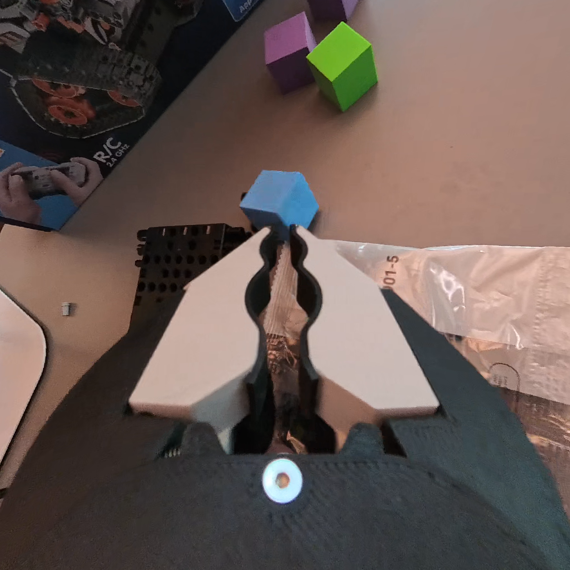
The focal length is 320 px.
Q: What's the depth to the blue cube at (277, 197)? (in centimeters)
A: The camera is 14.3 cm from the blue cube at (277, 197).
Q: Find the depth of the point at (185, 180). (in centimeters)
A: Roughly 21.4 cm.
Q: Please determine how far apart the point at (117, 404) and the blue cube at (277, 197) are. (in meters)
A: That's roughly 0.105 m.
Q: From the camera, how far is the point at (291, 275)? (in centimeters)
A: 16.8 cm, roughly.
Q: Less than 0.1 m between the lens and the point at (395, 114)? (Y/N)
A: N
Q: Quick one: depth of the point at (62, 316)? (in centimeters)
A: Looks like 24.5 cm.
